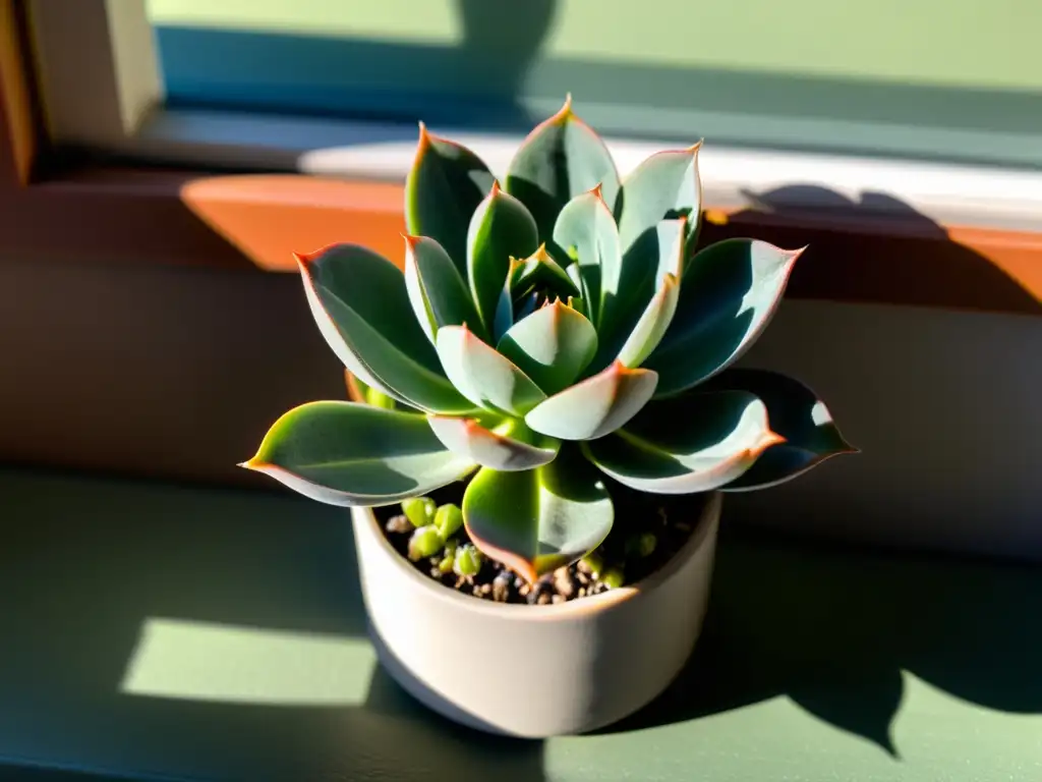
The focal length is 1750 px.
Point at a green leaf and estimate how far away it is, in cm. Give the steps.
Position in the image: (355, 453)
Edge pixels: (259, 447), (474, 464)
Apparent span = √((474 - 259)² + (464 - 447)²) = 216 px
True span ≈ 5.0 cm
Depth = focal length × true span / apparent span = 1750 × 5.0 / 216 = 40.5 cm
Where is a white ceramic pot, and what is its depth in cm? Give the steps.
Position in the image: (533, 640)
Edge pixels: (374, 640), (696, 637)
Apparent span = √((696 - 374)² + (640 - 637)²) = 322 px
True span ≈ 8.0 cm
Depth = focal length × true span / apparent span = 1750 × 8.0 / 322 = 43.5 cm
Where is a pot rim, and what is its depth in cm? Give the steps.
Position in the image: (564, 607)
Edge pixels: (410, 581), (704, 541)
Apparent span = √((704 - 410)² + (581 - 541)²) = 297 px
True span ≈ 7.1 cm
Depth = focal length × true span / apparent span = 1750 × 7.1 / 297 = 41.8 cm
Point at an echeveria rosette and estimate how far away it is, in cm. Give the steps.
Position in the image: (550, 350)
Edge pixels: (270, 430), (766, 326)
Apparent span = √((766 - 270)² + (430 - 326)²) = 507 px
True span ≈ 11.9 cm
Depth = focal length × true span / apparent span = 1750 × 11.9 / 507 = 41.1 cm
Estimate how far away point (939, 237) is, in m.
0.448
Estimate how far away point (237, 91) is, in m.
0.492
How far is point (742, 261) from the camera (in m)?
0.412
